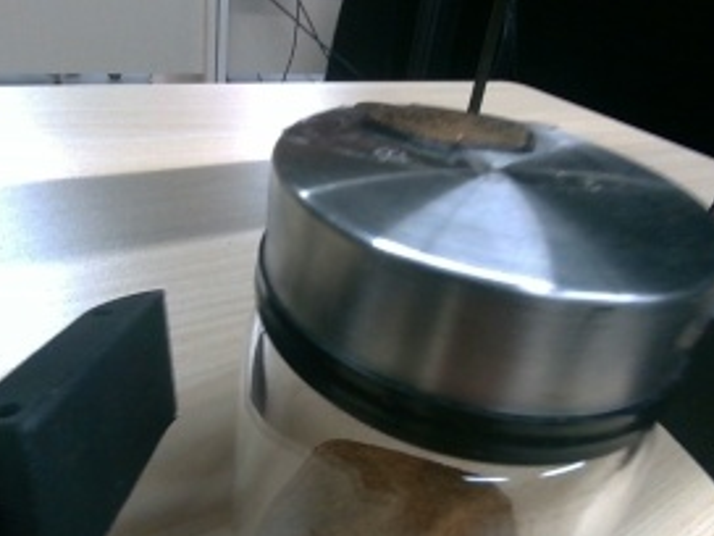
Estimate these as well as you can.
Which sits closer to the camera, the point at [345, 3] or the point at [51, 235], in this frame?

The point at [51, 235]

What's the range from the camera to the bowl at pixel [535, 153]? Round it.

I don't see a bowl.

please estimate depth for the point at [670, 532]
Round it.

15 cm

Where in the image do you see the steel lid, and how far from the camera (in centimeters)?

[486, 285], 7 cm

